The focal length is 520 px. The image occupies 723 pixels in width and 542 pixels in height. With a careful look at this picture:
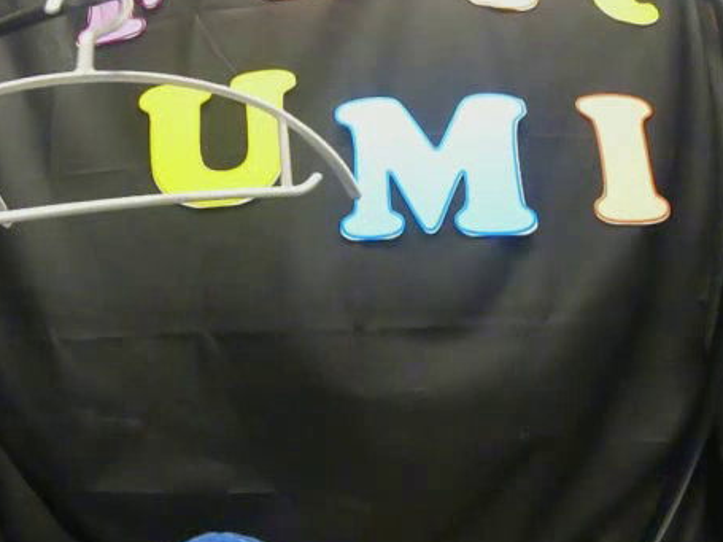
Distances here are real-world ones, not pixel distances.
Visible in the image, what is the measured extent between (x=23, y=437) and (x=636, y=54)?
1482 millimetres

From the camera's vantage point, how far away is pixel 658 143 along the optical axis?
833mm

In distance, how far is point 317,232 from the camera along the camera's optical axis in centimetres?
80.8

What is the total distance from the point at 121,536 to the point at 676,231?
1.255 metres

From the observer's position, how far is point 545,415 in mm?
792

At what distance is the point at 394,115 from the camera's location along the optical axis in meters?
0.855

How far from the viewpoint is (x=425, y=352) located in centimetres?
77.3

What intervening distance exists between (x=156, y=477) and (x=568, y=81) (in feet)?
3.607

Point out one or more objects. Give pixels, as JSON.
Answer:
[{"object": "white hangers", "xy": [24, 174]}]

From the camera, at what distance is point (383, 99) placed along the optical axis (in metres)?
0.853

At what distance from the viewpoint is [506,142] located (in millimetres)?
846

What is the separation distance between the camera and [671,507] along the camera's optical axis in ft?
0.930

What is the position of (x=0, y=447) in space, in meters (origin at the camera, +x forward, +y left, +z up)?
(0.754, 0.711, -0.369)

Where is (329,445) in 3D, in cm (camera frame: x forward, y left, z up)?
(74.6, 4.8, -30.8)

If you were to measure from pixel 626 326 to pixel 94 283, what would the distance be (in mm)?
944
